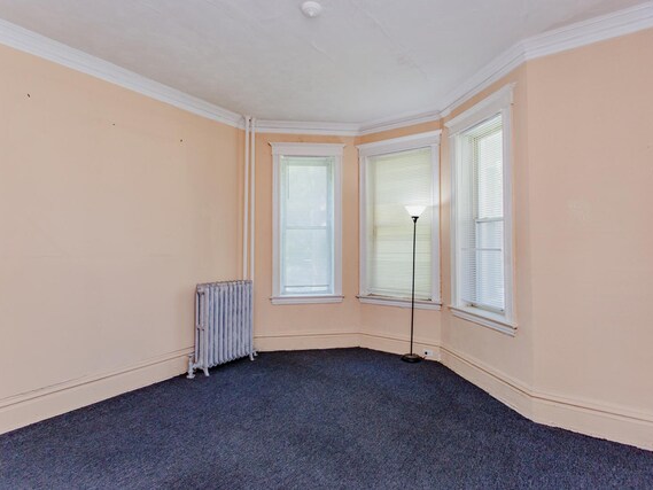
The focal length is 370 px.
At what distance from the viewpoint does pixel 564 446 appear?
2.30 metres

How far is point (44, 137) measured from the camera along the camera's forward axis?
2.70 m

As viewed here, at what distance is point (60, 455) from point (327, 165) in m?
3.61

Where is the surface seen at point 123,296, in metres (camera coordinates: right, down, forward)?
(-1.73, 0.44, 3.16)

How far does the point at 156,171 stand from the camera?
3.42 m

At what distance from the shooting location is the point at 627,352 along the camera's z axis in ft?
7.76

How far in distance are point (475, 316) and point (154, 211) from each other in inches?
120

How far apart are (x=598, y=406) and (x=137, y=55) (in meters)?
4.15

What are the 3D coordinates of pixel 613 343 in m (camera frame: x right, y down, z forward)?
(1.86, 0.64, 2.41)

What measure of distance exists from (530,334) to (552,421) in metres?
0.59

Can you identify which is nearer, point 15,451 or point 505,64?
point 15,451

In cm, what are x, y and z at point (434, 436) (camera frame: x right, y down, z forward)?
(70, 125, 242)

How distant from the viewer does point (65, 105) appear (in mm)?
2819

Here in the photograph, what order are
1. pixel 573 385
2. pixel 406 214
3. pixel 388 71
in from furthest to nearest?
pixel 406 214 > pixel 388 71 > pixel 573 385

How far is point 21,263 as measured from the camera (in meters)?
2.57

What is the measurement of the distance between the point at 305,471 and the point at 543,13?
3.11 m

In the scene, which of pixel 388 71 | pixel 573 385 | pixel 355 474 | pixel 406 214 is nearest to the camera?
pixel 355 474

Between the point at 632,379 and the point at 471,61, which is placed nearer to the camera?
the point at 632,379

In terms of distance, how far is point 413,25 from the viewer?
247 centimetres

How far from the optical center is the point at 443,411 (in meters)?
2.79

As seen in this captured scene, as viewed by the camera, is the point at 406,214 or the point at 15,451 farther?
the point at 406,214

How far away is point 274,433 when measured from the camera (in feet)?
8.10

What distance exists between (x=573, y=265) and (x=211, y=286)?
3077 millimetres
